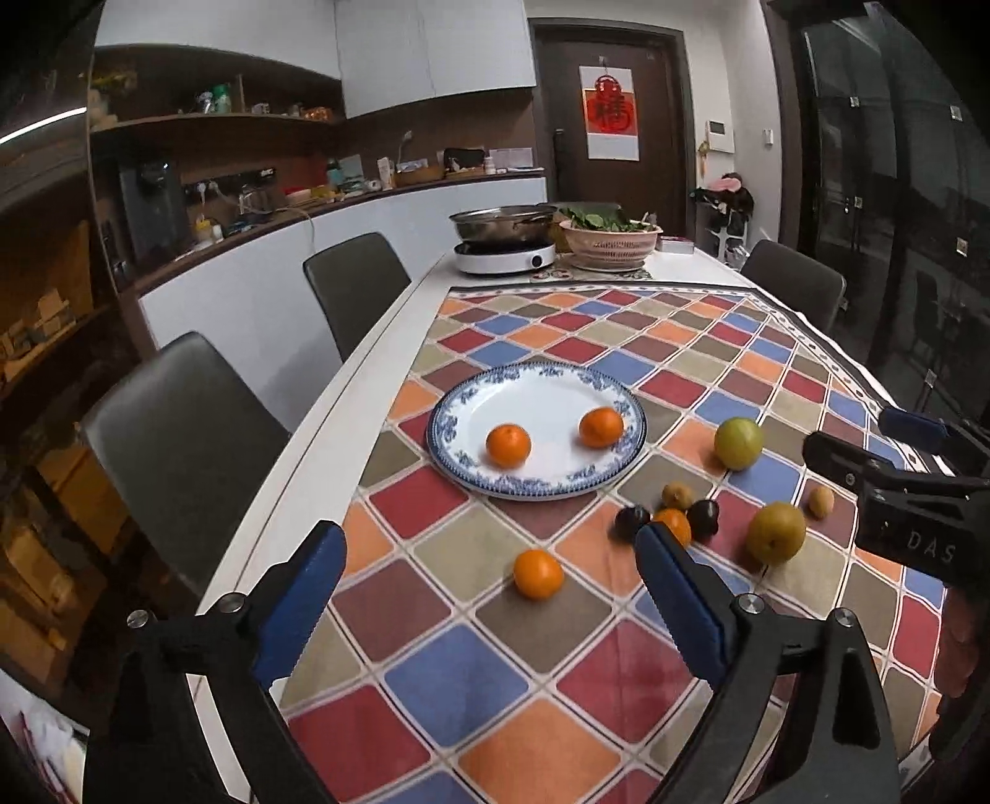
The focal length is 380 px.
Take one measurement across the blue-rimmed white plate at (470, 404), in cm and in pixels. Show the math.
Real span: about 22.1 cm
Opposite edges: (425, 447), (646, 416)
Apparent span = sqrt((646 - 425)^2 + (447 - 416)^2) = 223 px
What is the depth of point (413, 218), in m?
1.82
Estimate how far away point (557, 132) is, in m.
1.83
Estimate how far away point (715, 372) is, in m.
0.44
